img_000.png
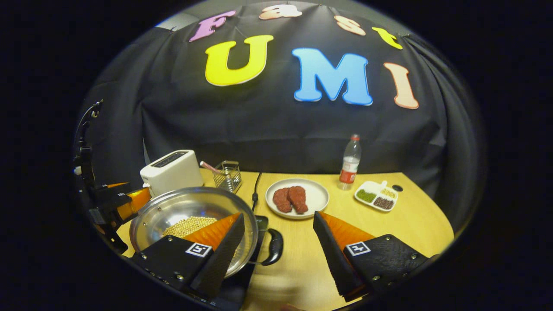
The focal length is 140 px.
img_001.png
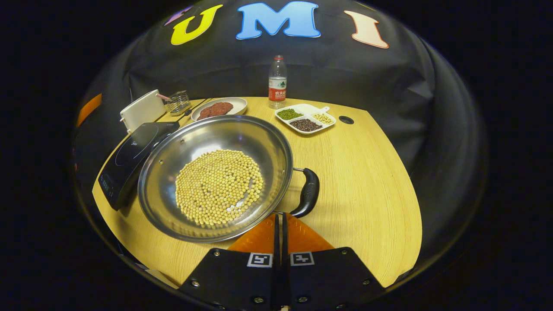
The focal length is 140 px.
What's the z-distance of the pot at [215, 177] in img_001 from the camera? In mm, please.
226 mm.

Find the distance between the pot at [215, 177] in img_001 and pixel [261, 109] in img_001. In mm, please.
341 mm.

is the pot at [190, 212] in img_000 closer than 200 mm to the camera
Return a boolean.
False

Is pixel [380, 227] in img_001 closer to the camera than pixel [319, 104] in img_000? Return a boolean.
True

